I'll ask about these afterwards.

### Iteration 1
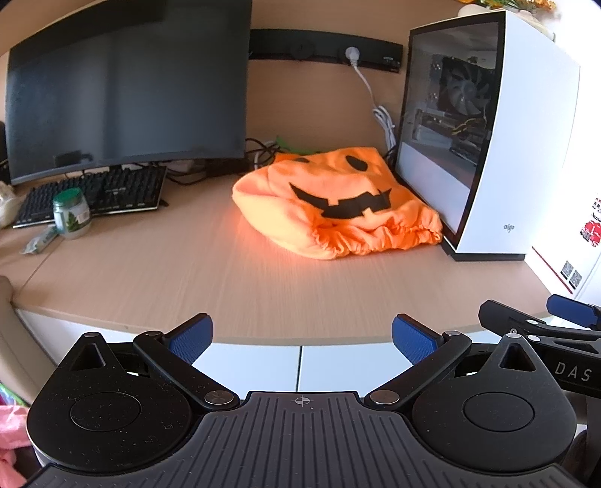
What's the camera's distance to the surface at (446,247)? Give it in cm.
The surface at (446,247) sits about 43.1 centimetres away.

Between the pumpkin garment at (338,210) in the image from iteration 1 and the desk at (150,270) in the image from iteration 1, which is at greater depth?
Looks like the pumpkin garment.


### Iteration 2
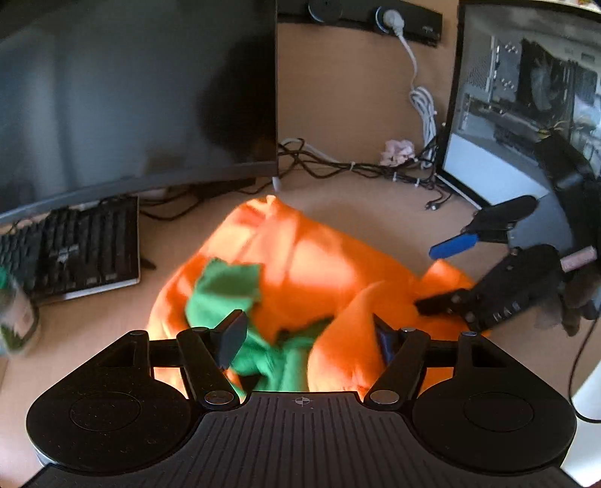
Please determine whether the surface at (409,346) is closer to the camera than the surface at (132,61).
yep

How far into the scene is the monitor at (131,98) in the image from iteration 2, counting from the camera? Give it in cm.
About 21.9 centimetres.

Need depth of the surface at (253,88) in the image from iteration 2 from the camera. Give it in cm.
Approximately 25.2 centimetres.

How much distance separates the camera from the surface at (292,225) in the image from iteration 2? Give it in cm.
The surface at (292,225) in the image from iteration 2 sits about 26.4 centimetres away.

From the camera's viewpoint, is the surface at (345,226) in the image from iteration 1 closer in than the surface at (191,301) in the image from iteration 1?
nope

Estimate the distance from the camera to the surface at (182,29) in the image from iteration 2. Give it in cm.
It's roughly 19.8 centimetres from the lens.

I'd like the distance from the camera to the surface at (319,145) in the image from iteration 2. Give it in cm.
Maybe 49.8 centimetres.

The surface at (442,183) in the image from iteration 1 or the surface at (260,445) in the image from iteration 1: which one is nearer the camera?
Looks like the surface at (260,445) in the image from iteration 1.

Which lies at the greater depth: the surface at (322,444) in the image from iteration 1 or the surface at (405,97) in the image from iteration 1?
The surface at (405,97) in the image from iteration 1 is the farther one.

